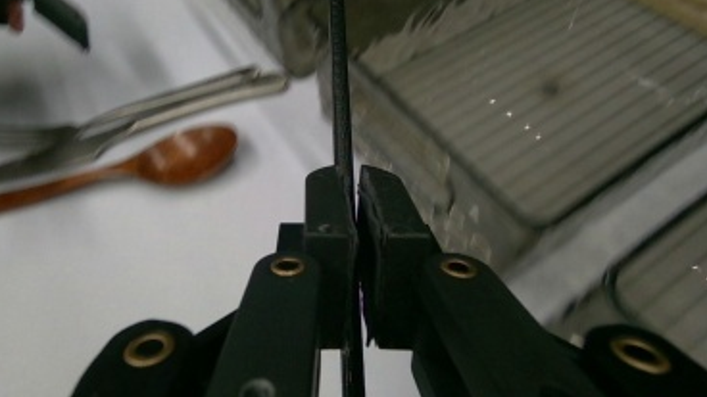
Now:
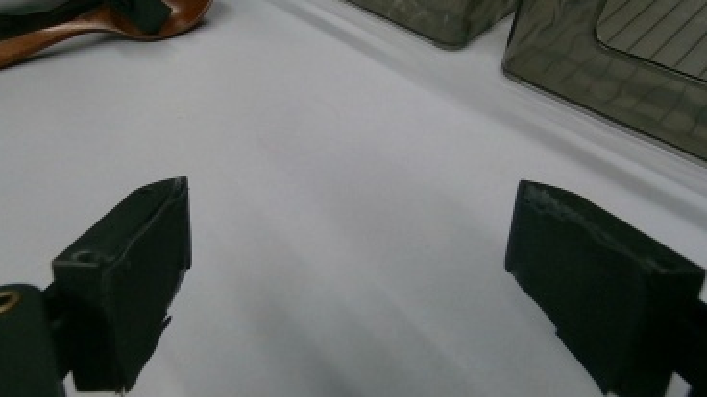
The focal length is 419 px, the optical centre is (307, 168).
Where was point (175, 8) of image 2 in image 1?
[199, 164]
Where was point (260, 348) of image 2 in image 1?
out of view
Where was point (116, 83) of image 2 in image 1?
[134, 255]
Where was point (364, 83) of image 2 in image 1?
hidden
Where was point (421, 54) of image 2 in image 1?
hidden
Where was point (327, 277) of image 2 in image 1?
out of view
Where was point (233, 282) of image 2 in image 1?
out of view
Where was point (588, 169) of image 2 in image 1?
out of view
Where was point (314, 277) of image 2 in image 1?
out of view
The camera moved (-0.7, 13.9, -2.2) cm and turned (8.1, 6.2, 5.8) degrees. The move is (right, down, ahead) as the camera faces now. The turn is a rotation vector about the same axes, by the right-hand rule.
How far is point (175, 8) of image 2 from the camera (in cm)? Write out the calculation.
Same point in image 1: (199, 164)
Lens distortion: small
Without the rotation = (199, 164) rotated by (-8.1, -6.2, -5.8) degrees = (151, 238)
Parallax in y = 238 - 8 = 230 px
Pixels from centre = 238 - 168 = 70 px
Depth = (focal length * move down - pixels from centre * move ahead) / parallax = (419 * 13.9 - 70 * (-2.2)) / 230 = (5824.1 - (-154)) / 230 = 5978.1 / 230 = 26.0 cm
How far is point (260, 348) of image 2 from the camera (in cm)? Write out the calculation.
Same point in image 1: out of view, so can't triangulate
Depth by eye ~ 13.0 cm
